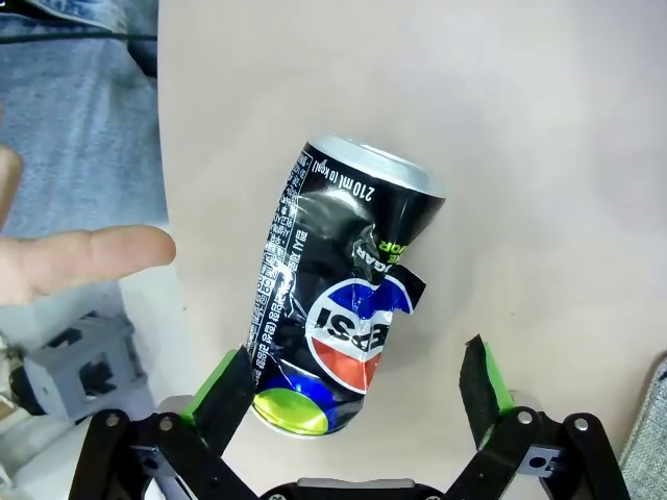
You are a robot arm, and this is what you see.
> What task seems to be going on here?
Picking up a crushed drink can
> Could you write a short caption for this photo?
A crumpled Pepsi can lies on a pale tabletop between the open jaws of a gripper.
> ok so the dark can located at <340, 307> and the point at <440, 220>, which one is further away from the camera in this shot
The point at <440, 220>.
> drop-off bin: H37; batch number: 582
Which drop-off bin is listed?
H37
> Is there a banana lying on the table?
No, there is no banana on the table.
